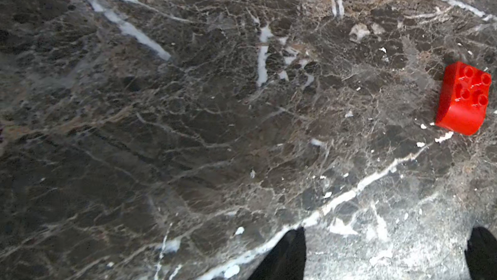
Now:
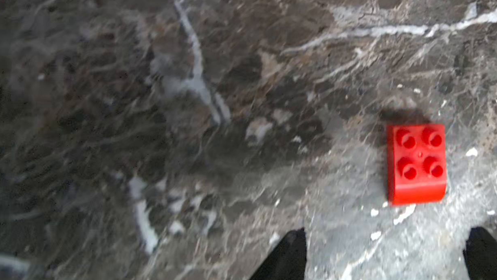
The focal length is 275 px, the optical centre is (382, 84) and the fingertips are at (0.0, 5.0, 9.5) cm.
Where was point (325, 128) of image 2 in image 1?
[404, 50]
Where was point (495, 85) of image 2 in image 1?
out of view
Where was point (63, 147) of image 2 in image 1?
out of view
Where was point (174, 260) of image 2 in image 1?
[273, 99]
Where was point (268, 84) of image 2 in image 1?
[374, 4]
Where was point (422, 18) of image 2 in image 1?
[482, 6]
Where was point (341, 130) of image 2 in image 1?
[414, 56]
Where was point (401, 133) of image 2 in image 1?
[463, 66]
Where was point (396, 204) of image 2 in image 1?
[440, 125]
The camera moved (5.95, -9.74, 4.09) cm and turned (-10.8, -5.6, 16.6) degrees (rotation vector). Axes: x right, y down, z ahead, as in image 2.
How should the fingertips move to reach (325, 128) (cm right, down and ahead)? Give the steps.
Match in image 1: (404, 50)
Lens distortion: small
With the camera's turn undone = (404, 50) rotated by (10.8, 5.6, -16.6) degrees = (414, -14)
Shift in y = -14 - 128 = -142 px
Pixels from centre = -14 - 84 = -98 px
Depth = (focal length * move down - pixels from centre * move ahead) / shift = (275 * (-9.74) - (-98) * 4.09) / (-142) = (-2678.5 - (-400.82)) / (-142) = -2277.68 / (-142) = 16.0 cm
Right of the camera ~ -3.4 cm
Down from the camera ~ 2.4 cm
From the fingertips = (right, down, depth) - fingertips = (-3.4, 2.4, 16.0) - (0.0, 5.0, 9.5) = (-3.4, -2.6, 6.5) cm
Between the fingers? no
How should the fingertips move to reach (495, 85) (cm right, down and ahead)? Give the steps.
Match in image 1: out of view, so can't triangulate
Estimated depth ~ 19.2 cm
Right of the camera = (x - centre x) * depth / focal length = (495 - 382) * 19.2 / 275 = 7.9 cm
Down from the camera = (y - centre y) * depth / focal length = (85 - 84) * 19.2 / 275 = 0.1 cm
From the fingertips = (right, down, depth) - fingertips = (7.9, 0.1, 19.2) - (0.0, 5.0, 9.5) = (7.9, -4.9, 9.7) cm
Between the fingers? no
